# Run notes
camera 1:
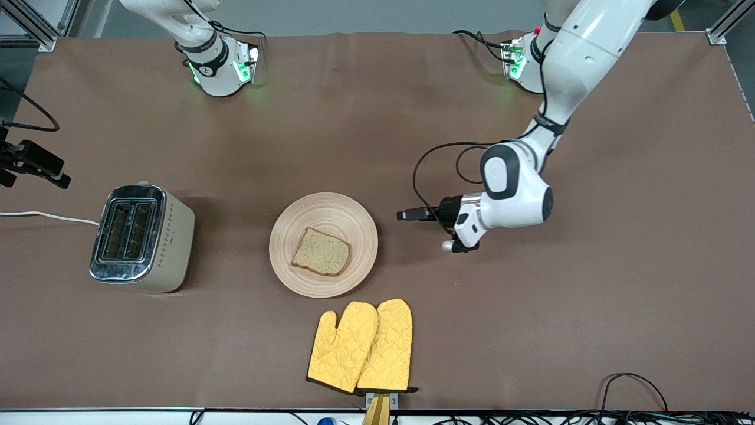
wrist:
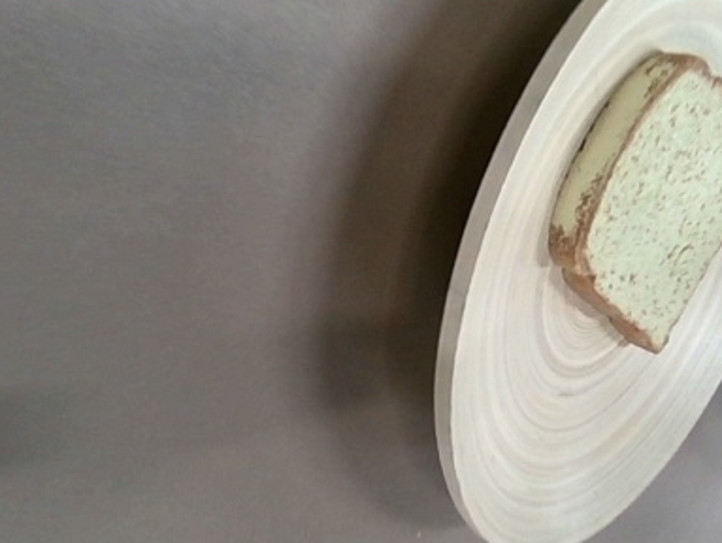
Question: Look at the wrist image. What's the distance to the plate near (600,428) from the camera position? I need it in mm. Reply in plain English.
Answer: 375 millimeters, roughly.

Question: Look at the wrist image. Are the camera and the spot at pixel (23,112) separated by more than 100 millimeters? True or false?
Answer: True.

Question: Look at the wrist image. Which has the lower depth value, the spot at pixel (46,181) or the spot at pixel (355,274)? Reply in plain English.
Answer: The nearer one is the spot at pixel (46,181).

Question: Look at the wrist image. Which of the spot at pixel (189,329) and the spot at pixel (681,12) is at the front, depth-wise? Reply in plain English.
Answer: The spot at pixel (189,329) sits closer.

